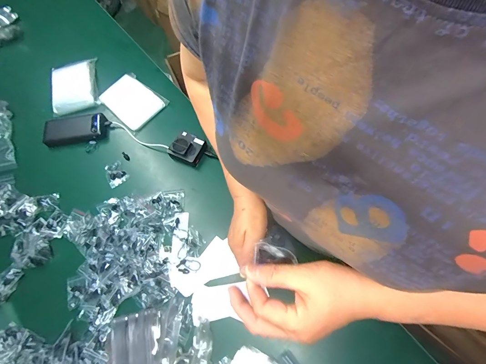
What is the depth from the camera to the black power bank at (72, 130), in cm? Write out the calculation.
Edges: (43, 134), (110, 123)
True size across the view ≈ 18.1 cm
Size in the image = √((110 − 43)² + (134 − 123)²) = 68 px
Focal length ≈ 270 px
Distance from the camera = focal length × true size ÷ size in the image = 270 × 18.1 ÷ 68 = 71.9 cm
